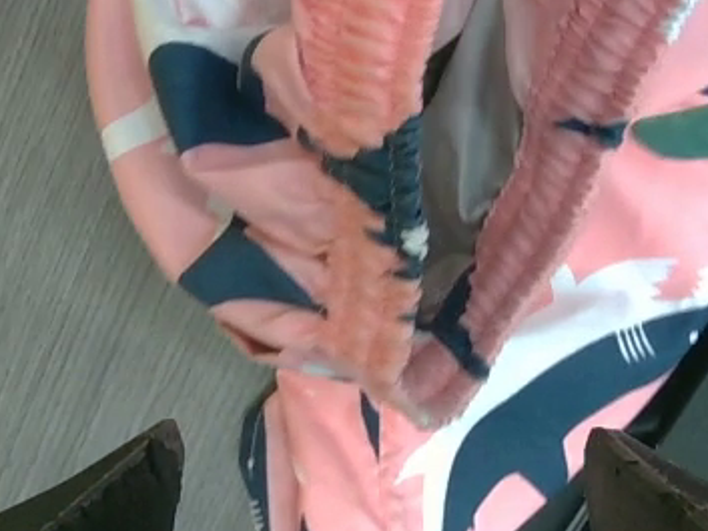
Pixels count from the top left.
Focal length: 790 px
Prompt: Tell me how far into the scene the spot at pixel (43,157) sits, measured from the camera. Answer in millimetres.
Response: The camera is separated from the spot at pixel (43,157) by 258 millimetres.

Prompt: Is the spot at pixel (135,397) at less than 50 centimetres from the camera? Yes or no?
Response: yes

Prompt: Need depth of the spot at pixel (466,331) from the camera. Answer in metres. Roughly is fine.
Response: From the viewpoint of this photo, the spot at pixel (466,331) is 0.18 metres away.

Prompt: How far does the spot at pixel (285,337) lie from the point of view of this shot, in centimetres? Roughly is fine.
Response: Along the camera's viewing axis, the spot at pixel (285,337) is 18 centimetres out.

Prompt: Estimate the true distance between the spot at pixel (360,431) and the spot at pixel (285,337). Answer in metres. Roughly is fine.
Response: A string stretched from the spot at pixel (360,431) to the spot at pixel (285,337) would measure 0.09 metres.

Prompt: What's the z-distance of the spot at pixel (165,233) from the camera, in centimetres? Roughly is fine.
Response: The spot at pixel (165,233) is at a depth of 19 centimetres.

